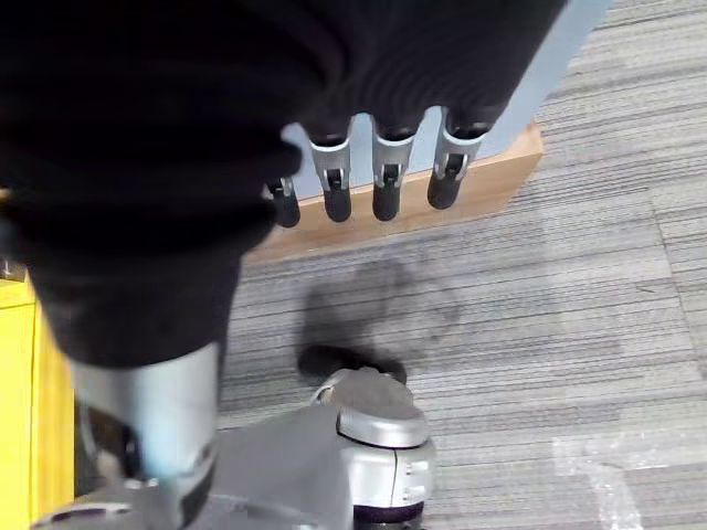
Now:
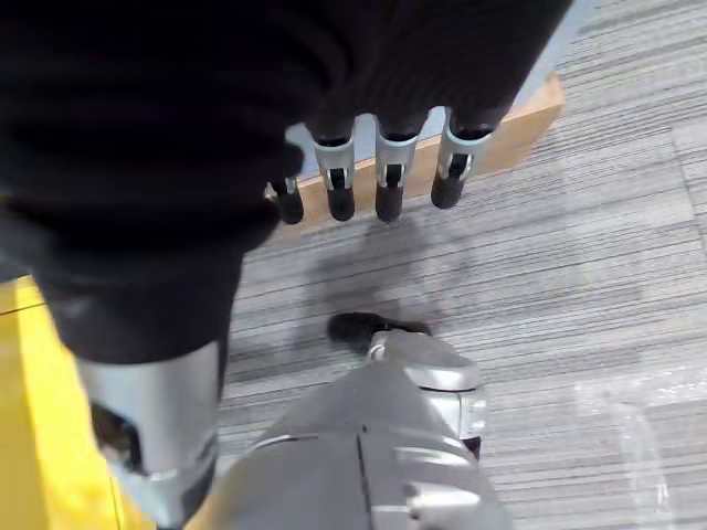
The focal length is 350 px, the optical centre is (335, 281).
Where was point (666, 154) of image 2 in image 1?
[644, 212]
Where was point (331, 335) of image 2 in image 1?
[302, 368]
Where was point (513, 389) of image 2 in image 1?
[488, 441]
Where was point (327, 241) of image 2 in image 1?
[306, 269]
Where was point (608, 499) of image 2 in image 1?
out of view
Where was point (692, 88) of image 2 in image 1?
[668, 152]
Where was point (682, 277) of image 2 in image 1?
[660, 334]
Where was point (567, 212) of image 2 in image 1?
[546, 260]
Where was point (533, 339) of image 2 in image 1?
[510, 388]
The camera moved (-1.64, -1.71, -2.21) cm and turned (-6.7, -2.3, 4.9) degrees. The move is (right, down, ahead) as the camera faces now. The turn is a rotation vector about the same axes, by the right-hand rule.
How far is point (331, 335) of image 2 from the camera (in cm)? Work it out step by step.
In image 1: (302, 368)
Lens distortion: small
Corrected for the turn = (302, 368) rotated by (6.7, 2.3, -4.9) degrees = (322, 327)
Shift in x = 322 − 331 = -9 px, too small to triangulate
Depth by eye ≈ 64.6 cm
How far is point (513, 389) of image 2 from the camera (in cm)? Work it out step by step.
In image 1: (488, 441)
Lens distortion: small
Corrected for the turn = (488, 441) rotated by (6.7, 2.3, -4.9) degrees = (509, 383)
Shift in y = 383 − 389 = -6 px, too small to triangulate
Depth by eye ≈ 57.7 cm
